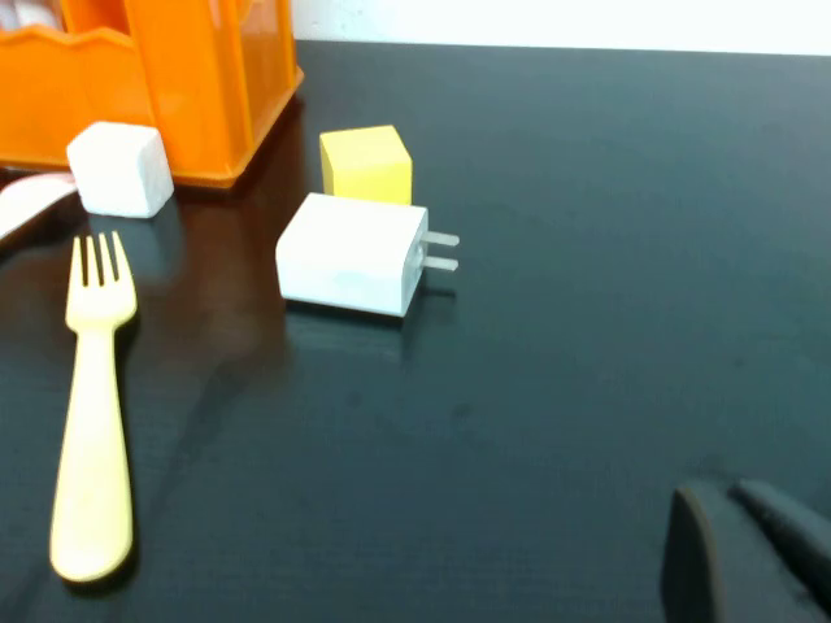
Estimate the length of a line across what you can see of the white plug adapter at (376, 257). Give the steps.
Real size ≈ 7.9 cm
Edges: (276, 244), (455, 268)
Size in the image = √((455 − 276)² + (268 − 244)²) = 181 px
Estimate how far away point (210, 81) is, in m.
0.36
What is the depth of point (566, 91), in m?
0.48
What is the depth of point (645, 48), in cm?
53.3
